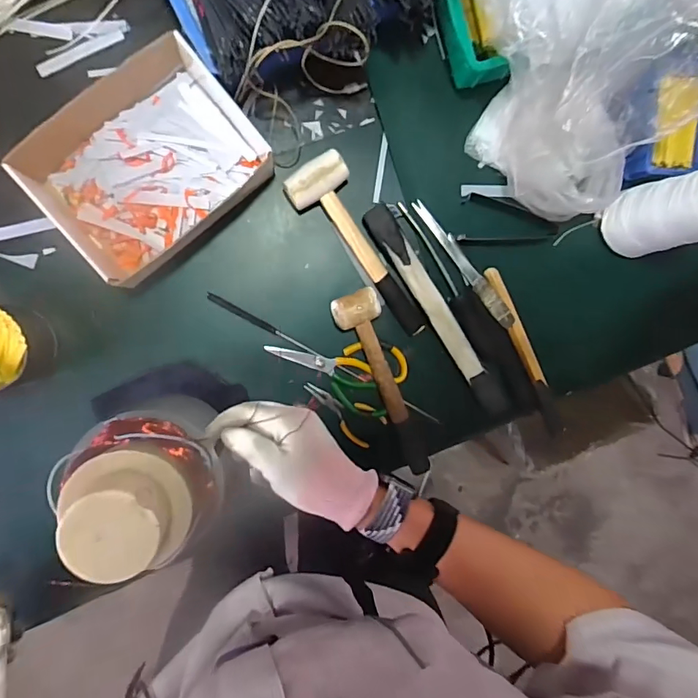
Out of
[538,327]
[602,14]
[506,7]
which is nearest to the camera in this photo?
[602,14]

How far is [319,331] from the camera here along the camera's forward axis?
2.136 feet

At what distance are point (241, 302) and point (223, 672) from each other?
0.416 m

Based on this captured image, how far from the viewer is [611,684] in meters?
0.342

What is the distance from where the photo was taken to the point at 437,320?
64.4 centimetres

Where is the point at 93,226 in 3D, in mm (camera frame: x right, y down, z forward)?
(-321, -154, 599)

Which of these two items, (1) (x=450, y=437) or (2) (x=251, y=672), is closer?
(2) (x=251, y=672)

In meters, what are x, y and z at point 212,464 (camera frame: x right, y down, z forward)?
(-0.144, 0.122, 0.502)

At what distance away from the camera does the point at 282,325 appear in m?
0.649

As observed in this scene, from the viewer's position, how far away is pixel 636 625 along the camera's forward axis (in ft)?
1.154

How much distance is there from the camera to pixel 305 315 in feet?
2.128

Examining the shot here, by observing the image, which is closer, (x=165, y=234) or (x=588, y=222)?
(x=165, y=234)

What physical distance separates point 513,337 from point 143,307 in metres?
0.505

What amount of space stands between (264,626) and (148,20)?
719 millimetres

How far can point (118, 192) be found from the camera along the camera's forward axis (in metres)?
0.581

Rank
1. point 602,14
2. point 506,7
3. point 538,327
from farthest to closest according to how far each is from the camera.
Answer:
point 538,327
point 506,7
point 602,14

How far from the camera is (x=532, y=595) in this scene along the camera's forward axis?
0.377 meters

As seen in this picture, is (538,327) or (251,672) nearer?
(251,672)

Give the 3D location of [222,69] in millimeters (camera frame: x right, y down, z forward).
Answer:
(-138, -307, 523)

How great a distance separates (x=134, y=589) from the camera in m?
1.517

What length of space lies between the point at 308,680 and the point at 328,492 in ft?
0.426

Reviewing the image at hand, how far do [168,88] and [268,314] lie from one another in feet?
0.995

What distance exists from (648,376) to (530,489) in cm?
69.7
